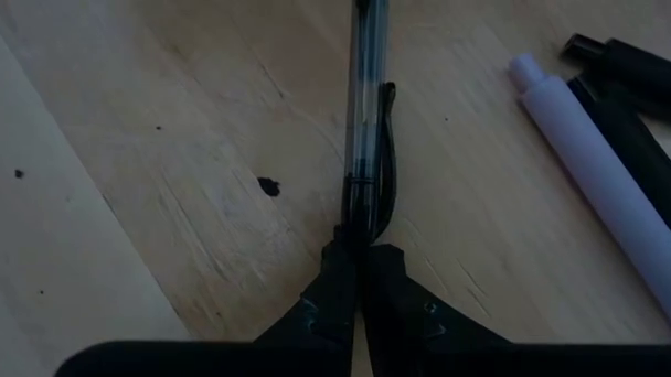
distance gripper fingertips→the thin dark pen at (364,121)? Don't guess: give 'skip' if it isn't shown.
approximately 0.041m
